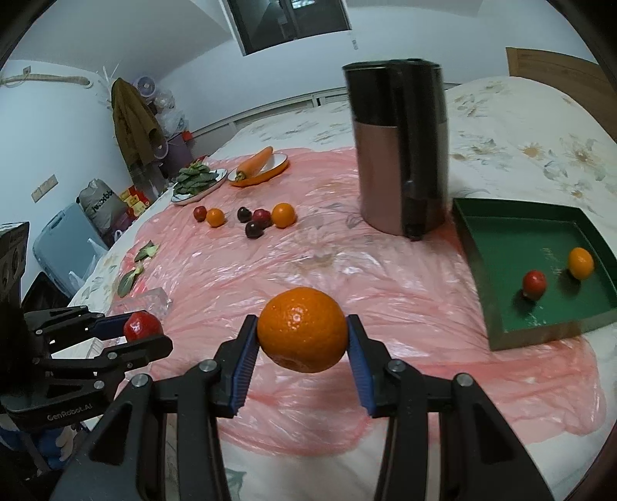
(1) Is point (447, 388) in front of point (273, 216), as seen from the camera?
Solution: Yes
(2) How much more distant from the viewpoint is point (361, 122) than point (452, 345), in millimeters? Number only.
Solution: 91
(3) What's the z-distance of point (176, 90) from the camera, in millimeters? Number only.
Solution: 1659
(4) Which is closest to the camera between point (185, 152) and point (296, 118)?
Solution: point (296, 118)
(5) how far apart point (273, 216) and point (447, 388)
Measure in millimeters. Number only.
Solution: 349
(6) How far apart, point to point, are point (296, 118) and point (361, 122), in millimeters? Number only.
Solution: 1063
